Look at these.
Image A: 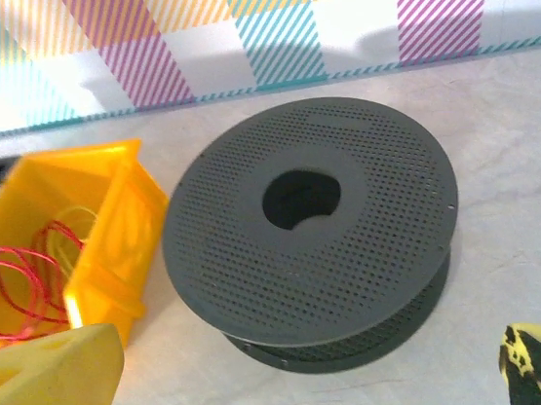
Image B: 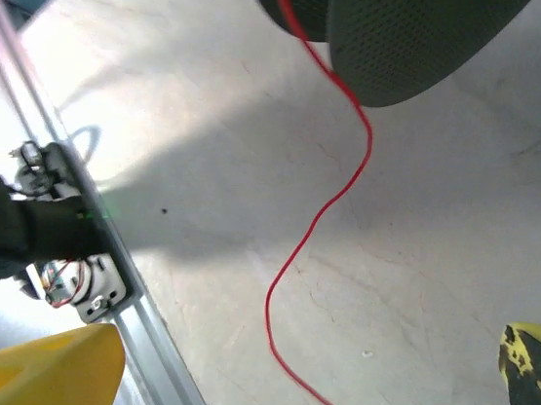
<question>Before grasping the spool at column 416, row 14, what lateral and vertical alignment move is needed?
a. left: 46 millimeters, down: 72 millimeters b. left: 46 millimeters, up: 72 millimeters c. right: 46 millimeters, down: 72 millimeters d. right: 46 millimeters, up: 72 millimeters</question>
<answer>d. right: 46 millimeters, up: 72 millimeters</answer>
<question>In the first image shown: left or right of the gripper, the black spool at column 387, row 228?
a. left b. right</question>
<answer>b. right</answer>
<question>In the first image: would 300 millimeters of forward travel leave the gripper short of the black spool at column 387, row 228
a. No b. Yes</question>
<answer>a. No</answer>
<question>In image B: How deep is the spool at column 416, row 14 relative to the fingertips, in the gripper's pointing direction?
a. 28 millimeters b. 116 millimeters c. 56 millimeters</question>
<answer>b. 116 millimeters</answer>
